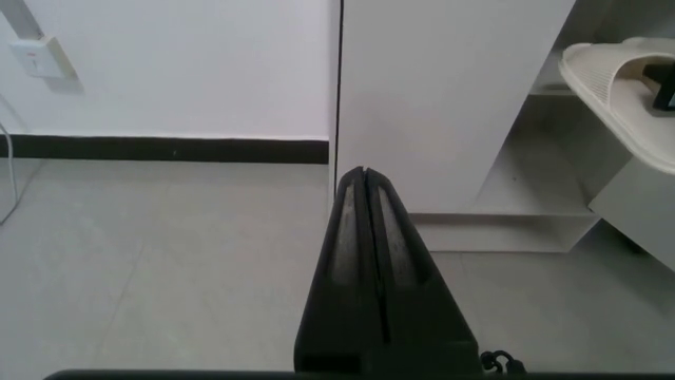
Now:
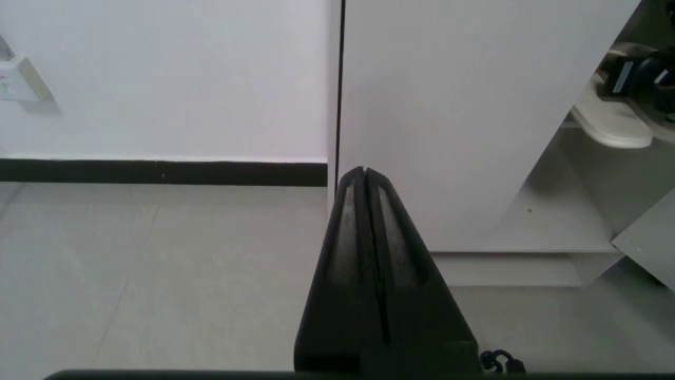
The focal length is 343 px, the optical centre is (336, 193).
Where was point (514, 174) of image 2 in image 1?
[495, 135]
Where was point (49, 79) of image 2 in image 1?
[73, 58]
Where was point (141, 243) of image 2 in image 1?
[156, 213]
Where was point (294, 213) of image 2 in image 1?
[298, 187]
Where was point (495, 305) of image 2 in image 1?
[483, 269]
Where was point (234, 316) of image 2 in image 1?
[243, 276]
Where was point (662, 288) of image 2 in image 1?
[641, 253]
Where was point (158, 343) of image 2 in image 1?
[173, 299]
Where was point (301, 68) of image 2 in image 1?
[305, 48]
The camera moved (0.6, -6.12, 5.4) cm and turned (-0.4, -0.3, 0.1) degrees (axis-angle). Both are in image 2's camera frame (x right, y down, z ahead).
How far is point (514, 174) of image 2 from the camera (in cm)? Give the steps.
In image 1: (495, 135)
Lens distortion: small
Without the rotation = (495, 135) rotated by (0.4, 0.3, -0.1) degrees = (497, 132)
Parallax in y = 132 - 174 = -42 px
Pixels from centre = 132 - 193 = -61 px
Depth = (focal length * move down - pixels from centre * move ahead) / parallax = (343 * (-6.12) - (-61) * 5.4) / (-42) = (-2099.16 - (-329.4)) / (-42) = -1769.76 / (-42) = 42.1 cm
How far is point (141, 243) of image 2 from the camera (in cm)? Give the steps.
In image 1: (156, 213)
Lens distortion: small
Without the rotation = (156, 213) rotated by (0.4, 0.3, -0.1) degrees = (158, 211)
Parallax in y = 211 - 243 = -32 px
Pixels from centre = 211 - 193 = 18 px
Depth = (focal length * move down - pixels from centre * move ahead) / parallax = (343 * (-6.12) - 18 * 5.4) / (-32) = (-2099.16 - 97.2) / (-32) = -2196.36 / (-32) = 68.6 cm
